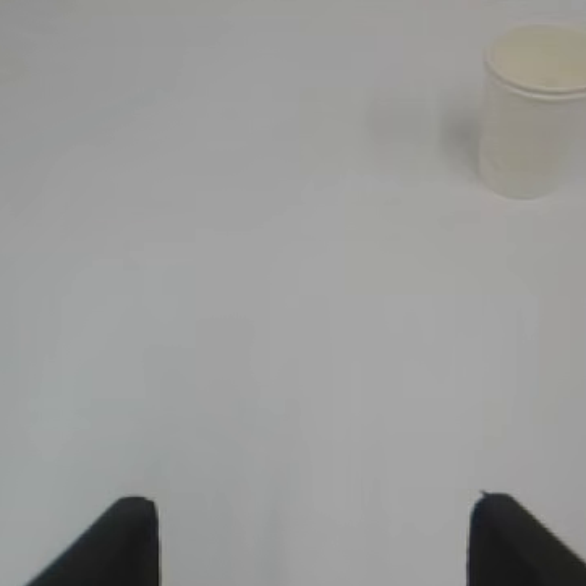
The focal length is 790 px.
On which side, left or right, of the fingers is the paper cup seen at 539,109?
right
Ignoring left-right and up-down, how far ahead of the fingers along the gripper's pointing direction is the paper cup seen at 539,109? I need it in m.
approx. 0.377 m
